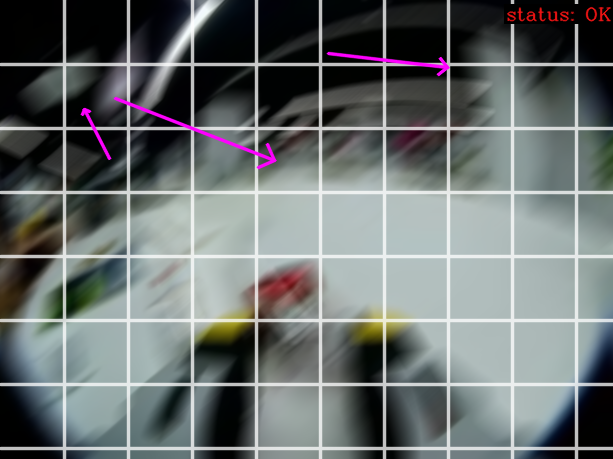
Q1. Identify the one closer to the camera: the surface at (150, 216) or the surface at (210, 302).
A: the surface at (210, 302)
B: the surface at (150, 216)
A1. A

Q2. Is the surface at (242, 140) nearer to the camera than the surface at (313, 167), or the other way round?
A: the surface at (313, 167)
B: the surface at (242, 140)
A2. A

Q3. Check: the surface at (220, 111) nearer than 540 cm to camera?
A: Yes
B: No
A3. A

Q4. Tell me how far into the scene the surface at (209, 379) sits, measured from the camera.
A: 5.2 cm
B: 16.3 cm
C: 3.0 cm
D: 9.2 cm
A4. A

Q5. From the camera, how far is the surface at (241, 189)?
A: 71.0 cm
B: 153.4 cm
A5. A

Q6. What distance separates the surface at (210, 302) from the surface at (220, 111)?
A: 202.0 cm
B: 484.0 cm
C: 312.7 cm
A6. B

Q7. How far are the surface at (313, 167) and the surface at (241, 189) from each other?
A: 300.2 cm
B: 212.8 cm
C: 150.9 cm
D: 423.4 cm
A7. B

